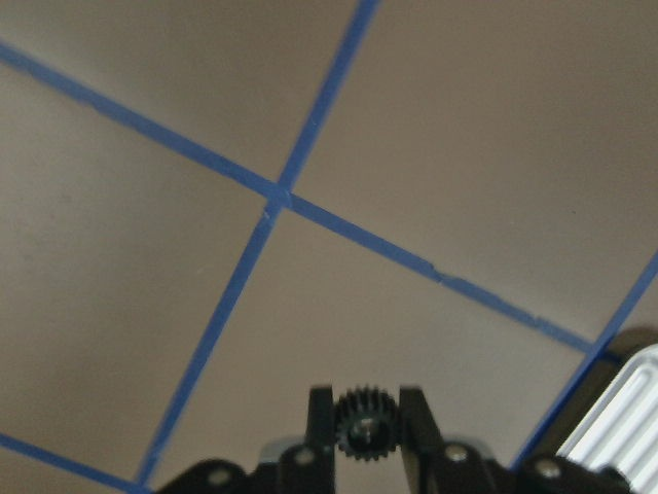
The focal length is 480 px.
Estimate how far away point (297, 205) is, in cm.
28.9
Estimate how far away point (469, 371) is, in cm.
32.6
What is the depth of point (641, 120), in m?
0.283
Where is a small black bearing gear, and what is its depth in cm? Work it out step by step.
Pixel: (366, 422)
Edge pixels: (367, 387), (367, 460)
Size in pixels = 460 - 387 = 73 px
Physical size ≈ 2.0 cm
Distance from the camera = focal length * physical size / size in pixels = 480 * 2.0 / 73 = 13.2 cm
